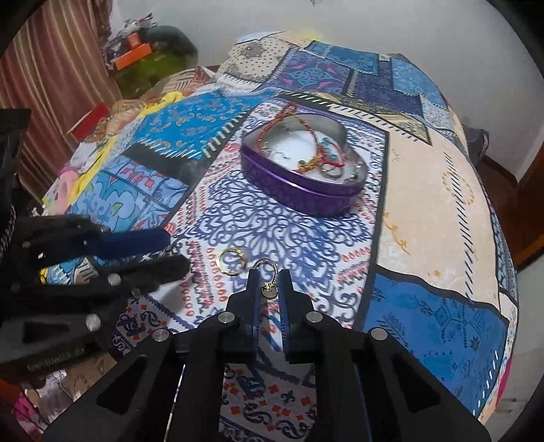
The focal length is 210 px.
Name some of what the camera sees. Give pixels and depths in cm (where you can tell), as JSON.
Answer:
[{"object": "patterned bedspread", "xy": [425, 211], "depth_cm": 15.4}, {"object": "orange box", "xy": [134, 56]}, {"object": "purple heart-shaped tin", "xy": [301, 185], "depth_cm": 13.8}]

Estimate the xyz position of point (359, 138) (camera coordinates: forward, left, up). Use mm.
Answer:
(208, -108, 98)

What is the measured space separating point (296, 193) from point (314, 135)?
0.06 meters

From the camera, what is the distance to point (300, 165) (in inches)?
6.08

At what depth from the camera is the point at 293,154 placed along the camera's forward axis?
165 mm

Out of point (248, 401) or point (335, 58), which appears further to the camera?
point (335, 58)

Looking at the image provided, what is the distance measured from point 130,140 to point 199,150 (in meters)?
0.19

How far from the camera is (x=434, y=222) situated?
0.480 feet

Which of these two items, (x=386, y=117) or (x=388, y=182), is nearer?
(x=388, y=182)

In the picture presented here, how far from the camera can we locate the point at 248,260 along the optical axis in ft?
0.44

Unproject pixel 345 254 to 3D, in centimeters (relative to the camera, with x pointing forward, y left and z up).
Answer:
(13.0, -5.3, -2.0)

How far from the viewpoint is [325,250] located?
133 millimetres

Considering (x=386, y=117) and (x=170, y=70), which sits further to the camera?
(x=170, y=70)

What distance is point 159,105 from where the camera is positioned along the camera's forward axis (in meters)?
0.48

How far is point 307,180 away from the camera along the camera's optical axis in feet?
0.43

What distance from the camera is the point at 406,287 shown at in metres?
0.11

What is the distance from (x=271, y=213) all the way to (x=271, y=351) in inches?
3.75

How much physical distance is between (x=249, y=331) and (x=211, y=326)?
14 millimetres
